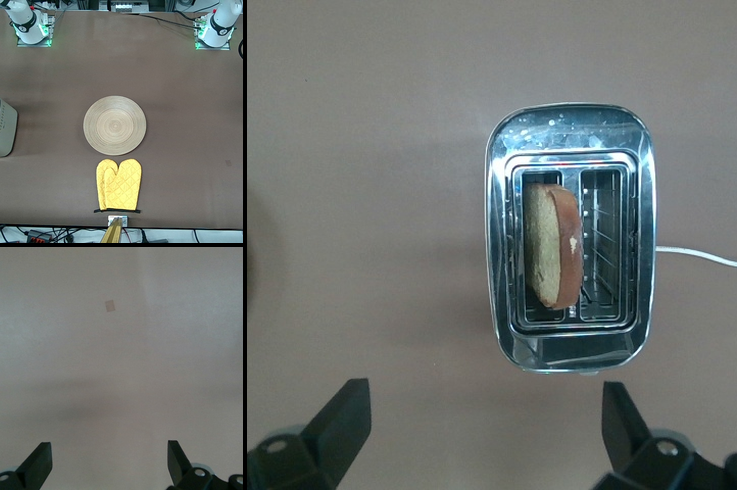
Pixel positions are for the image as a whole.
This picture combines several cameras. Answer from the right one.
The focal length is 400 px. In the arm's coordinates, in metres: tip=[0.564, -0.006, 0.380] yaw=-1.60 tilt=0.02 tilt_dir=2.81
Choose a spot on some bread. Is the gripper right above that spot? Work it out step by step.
Bread: at (553, 245)
Where the gripper would land: (504, 282)
Offset right in the picture: about 0.041 m
Offset up in the picture: about 0.038 m
Picture right, in the arm's axes = (cos(yaw), sin(yaw)) = (cos(-1.60), sin(-1.60)) = (-0.029, -1.000)
Picture up, in the arm's axes = (-sin(yaw), cos(yaw)) = (1.000, -0.029)
Move = offset right * picture right + offset up * picture up = 0.041 * (-0.029, -1.000) + 0.038 * (1.000, -0.029) = (0.037, -0.042) m
Goal = tip + move = (0.564, -0.006) + (0.037, -0.042) = (0.601, -0.048) m
Distance to move = sqrt(0.037^2 + (-0.042)^2) = 0.056 m
Lined up (within 0.02 m)? 0.056 >= 0.02, so no
